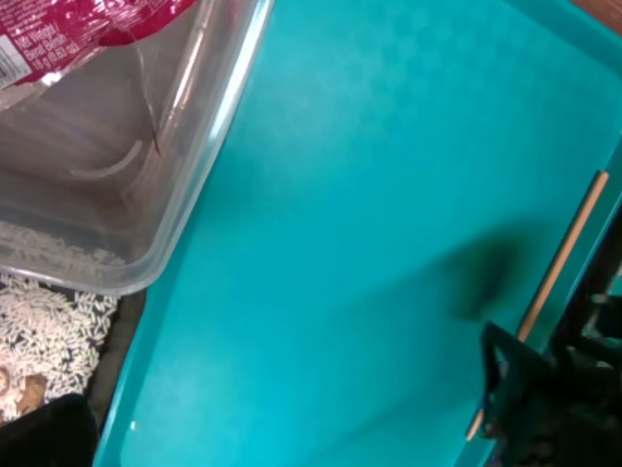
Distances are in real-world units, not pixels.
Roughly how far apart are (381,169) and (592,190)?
0.176m

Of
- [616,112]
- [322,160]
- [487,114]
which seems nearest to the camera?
[322,160]

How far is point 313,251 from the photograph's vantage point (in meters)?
0.313

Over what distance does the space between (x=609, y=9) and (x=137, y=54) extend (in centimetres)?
30.7

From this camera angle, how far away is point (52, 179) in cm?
25.8

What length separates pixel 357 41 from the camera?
28.3cm

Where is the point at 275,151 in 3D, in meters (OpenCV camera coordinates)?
(-0.021, -0.048, 0.288)

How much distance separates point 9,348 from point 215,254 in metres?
0.124

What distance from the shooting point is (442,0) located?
0.951 ft

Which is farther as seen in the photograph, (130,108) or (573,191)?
(573,191)

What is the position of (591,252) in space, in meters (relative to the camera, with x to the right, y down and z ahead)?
(0.216, 0.015, 0.364)

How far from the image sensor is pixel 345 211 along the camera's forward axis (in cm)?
31.1

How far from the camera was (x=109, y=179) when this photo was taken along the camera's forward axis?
265mm

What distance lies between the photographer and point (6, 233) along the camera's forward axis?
185mm

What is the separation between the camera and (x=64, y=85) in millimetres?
247

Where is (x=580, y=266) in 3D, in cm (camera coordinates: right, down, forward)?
(21.0, 2.5, 36.7)

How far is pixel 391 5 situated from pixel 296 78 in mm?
70

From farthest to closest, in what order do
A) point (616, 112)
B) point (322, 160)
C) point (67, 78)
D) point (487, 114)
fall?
1. point (616, 112)
2. point (487, 114)
3. point (322, 160)
4. point (67, 78)

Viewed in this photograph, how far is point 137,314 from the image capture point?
28.4cm

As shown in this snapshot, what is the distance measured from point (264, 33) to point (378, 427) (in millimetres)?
290

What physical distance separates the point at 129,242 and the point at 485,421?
238mm

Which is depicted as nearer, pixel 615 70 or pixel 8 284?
pixel 8 284
